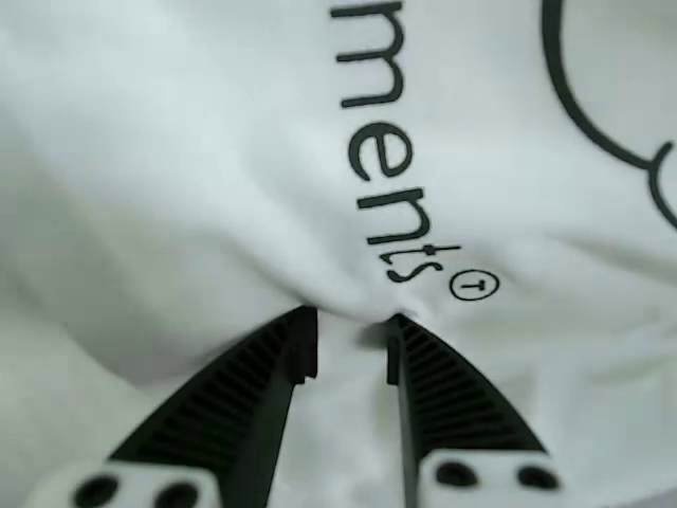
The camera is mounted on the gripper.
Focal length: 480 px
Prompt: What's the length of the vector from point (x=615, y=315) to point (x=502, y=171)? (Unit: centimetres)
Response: 7.1 cm

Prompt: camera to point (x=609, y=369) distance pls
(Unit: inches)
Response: 6.8 in

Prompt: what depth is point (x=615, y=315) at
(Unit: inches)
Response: 6.2 in

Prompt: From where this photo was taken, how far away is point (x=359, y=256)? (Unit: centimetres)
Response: 13.4 cm

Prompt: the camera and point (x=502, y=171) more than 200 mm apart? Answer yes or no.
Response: no

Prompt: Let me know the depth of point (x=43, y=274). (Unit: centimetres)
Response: 12.7 cm

